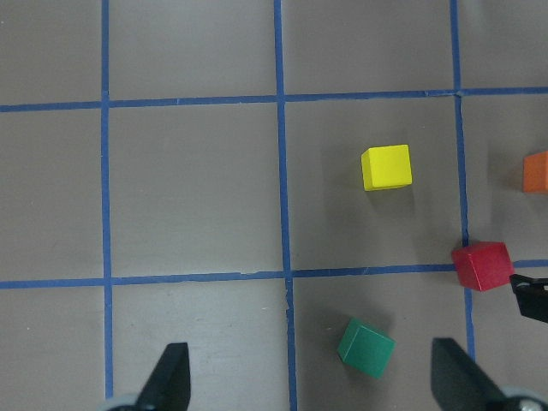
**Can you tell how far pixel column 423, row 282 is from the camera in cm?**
53.1

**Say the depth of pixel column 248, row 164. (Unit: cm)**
53.7

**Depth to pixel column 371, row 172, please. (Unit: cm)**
49.2

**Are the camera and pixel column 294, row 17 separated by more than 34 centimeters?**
yes

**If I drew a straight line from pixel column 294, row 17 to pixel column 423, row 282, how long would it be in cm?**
40.1

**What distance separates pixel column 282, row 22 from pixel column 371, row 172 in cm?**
24.5

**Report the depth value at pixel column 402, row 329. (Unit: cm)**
52.7

